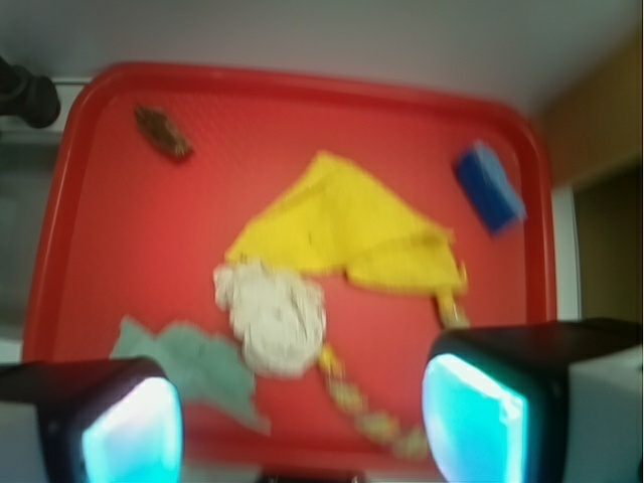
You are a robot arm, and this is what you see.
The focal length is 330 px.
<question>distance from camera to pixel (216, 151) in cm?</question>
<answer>27.1 cm</answer>
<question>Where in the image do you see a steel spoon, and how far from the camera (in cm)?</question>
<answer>The camera can't see the steel spoon from here.</answer>
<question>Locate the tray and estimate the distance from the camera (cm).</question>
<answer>(122, 252), 25.5 cm</answer>
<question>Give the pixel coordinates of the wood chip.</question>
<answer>(164, 132)</answer>
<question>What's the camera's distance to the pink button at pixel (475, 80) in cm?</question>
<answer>I can't find the pink button in this picture.</answer>
